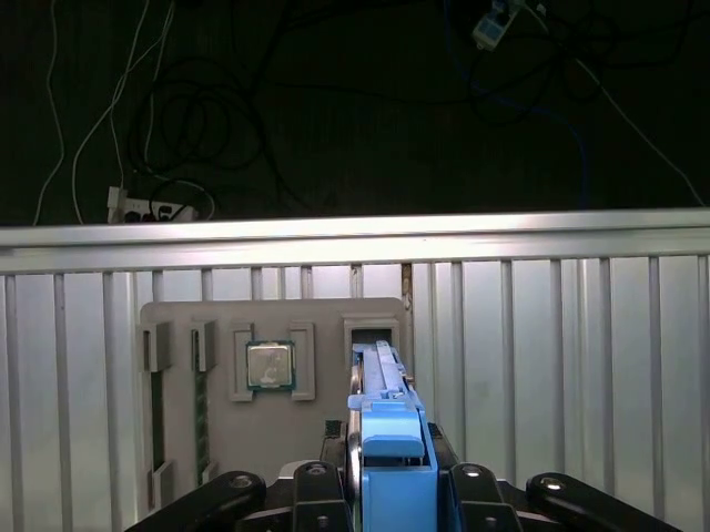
Question: Starting at the middle of the photo, does the path to the grey fixture plate located at (223, 444) head towards or away from the left border?
Answer: towards

Question: If a robot that mixes up left and right were told to grab the one on the right in this view, which of the disk or the processor chip located at (271, 365) would it grab?
Answer: the processor chip

Question: Which way could the processor chip located at (271, 365) slide in the image and risk hitting the disk, right or left?
Answer: right

Question: If the camera may only move in a straight line, which of the disk or the processor chip located at (271, 365) is the shorter trip to bump?
Answer: the disk

Question: Would rotating the camera to the right push the grey fixture plate located at (223, 444) further from the centre of view?
Answer: yes

